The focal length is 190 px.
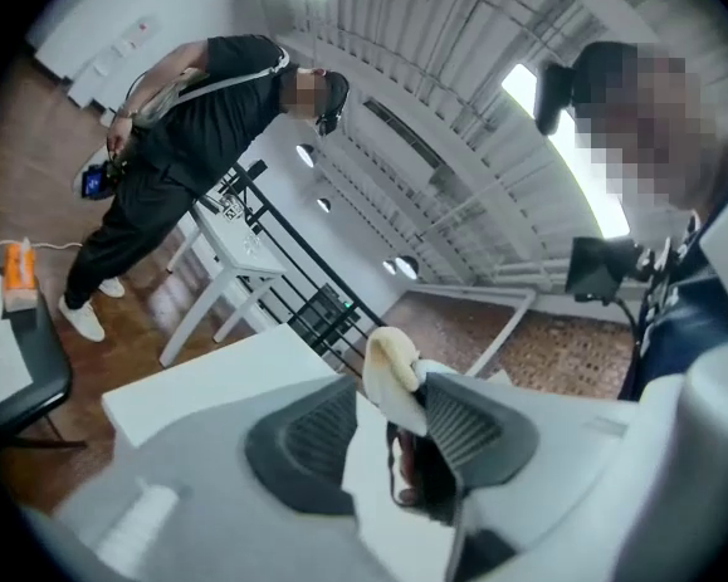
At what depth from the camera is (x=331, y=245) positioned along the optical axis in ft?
15.038

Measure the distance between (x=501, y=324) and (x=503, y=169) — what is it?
1.931 m

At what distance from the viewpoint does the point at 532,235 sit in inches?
66.78

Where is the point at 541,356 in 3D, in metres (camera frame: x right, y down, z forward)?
(1.704, 0.668, 1.356)

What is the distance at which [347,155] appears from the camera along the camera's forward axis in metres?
3.299

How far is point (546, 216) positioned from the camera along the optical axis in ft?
4.748

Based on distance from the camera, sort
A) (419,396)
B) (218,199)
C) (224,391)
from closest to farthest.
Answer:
(419,396) < (224,391) < (218,199)

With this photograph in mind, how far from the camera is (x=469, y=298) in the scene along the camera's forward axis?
3219mm

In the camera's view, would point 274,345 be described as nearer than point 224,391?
No

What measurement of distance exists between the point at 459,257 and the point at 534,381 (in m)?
2.762

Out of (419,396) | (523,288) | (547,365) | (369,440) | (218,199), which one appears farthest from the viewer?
(523,288)

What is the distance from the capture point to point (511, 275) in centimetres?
218.6

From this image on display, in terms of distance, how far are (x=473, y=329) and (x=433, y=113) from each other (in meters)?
2.918

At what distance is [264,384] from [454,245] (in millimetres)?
3849

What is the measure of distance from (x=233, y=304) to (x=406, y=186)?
3307 millimetres

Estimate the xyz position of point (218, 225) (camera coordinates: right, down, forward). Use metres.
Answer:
(-0.692, -0.298, 0.760)

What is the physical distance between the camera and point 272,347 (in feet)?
1.650

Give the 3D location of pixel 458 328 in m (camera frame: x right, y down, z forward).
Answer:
(1.535, 0.634, 2.866)

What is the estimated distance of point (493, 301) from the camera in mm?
2591

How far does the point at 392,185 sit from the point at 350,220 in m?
1.523

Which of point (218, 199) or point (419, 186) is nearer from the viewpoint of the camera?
point (218, 199)

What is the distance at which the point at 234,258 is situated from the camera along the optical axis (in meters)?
0.704

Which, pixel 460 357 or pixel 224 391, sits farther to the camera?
pixel 460 357
